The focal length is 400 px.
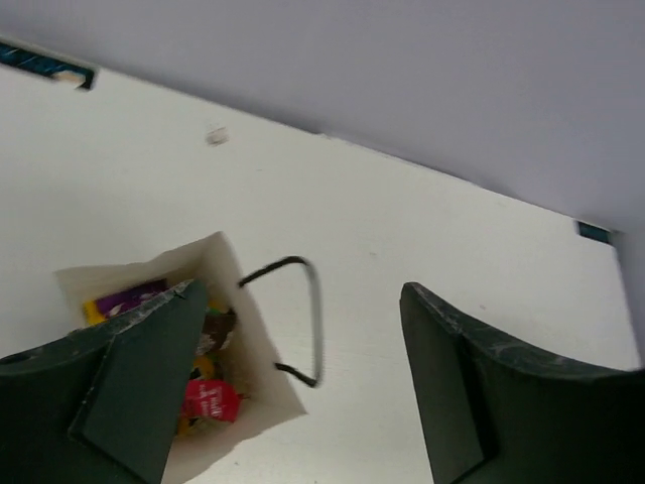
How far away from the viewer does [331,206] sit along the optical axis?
21.97 inches

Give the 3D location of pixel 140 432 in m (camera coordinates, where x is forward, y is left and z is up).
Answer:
(0.099, 0.044, -0.047)

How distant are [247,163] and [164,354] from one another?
0.436 metres

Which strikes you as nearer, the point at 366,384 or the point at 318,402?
the point at 318,402

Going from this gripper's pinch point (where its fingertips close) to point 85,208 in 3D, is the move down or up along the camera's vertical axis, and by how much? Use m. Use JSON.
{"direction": "up", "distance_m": 0.058}

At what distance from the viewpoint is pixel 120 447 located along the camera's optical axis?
0.291 ft

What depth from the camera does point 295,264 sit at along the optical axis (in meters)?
0.509

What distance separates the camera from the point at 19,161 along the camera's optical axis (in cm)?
41.6

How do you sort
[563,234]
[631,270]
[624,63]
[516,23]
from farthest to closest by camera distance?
[631,270], [563,234], [624,63], [516,23]

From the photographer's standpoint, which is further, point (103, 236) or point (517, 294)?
point (517, 294)

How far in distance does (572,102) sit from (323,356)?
45.3cm

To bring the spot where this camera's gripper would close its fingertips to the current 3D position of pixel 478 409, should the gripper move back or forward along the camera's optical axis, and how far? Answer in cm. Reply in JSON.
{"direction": "back", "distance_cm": 7.0}

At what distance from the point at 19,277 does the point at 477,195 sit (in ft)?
2.162

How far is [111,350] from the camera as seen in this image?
85mm

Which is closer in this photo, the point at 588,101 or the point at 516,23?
the point at 516,23

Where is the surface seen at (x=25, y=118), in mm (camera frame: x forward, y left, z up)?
(430, 318, 140)

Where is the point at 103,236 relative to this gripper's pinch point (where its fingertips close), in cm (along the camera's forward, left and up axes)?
(27.8, 22.5, 2.7)

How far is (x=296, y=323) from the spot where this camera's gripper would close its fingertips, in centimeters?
34.7

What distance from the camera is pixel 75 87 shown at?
46.2 centimetres

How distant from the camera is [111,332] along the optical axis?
9.4 cm

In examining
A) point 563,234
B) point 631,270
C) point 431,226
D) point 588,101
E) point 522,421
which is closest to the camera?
point 522,421

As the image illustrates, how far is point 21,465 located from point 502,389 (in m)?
0.082

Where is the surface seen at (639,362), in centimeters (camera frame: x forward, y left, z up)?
(73.5, -60.9, -21.9)

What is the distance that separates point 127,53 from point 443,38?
1.211 feet

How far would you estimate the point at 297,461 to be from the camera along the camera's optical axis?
0.439 meters

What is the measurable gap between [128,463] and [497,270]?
2.164 feet

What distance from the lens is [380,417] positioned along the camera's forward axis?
0.494 meters
